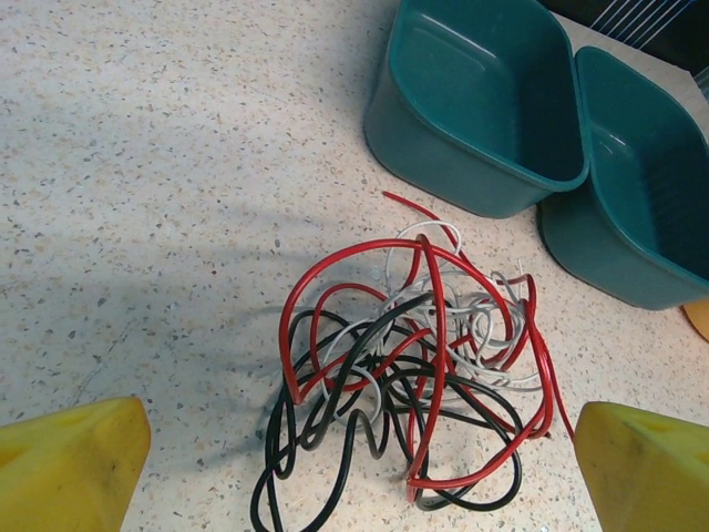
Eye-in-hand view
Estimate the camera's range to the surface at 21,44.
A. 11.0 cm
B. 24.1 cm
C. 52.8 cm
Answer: B
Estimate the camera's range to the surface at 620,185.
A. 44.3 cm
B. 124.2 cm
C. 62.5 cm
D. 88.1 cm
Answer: A
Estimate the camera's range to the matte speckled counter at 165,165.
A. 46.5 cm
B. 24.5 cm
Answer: B
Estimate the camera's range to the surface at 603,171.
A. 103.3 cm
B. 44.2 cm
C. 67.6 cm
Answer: B
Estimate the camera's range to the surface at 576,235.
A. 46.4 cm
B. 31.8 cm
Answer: B
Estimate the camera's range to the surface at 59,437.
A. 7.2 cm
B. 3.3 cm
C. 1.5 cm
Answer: A
